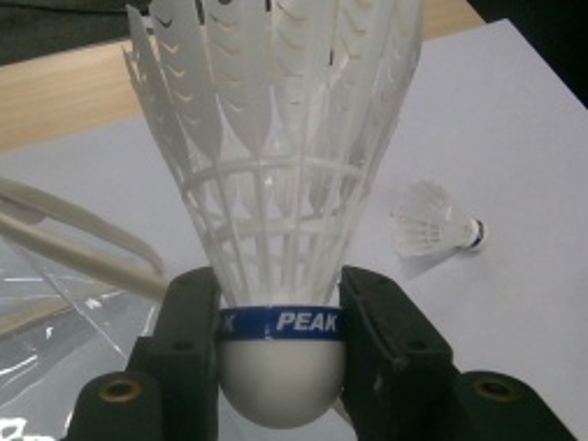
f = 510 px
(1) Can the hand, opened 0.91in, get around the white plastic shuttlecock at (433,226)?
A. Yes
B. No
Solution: B
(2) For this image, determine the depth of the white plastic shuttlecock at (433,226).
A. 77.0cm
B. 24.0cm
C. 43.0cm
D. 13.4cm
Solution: C
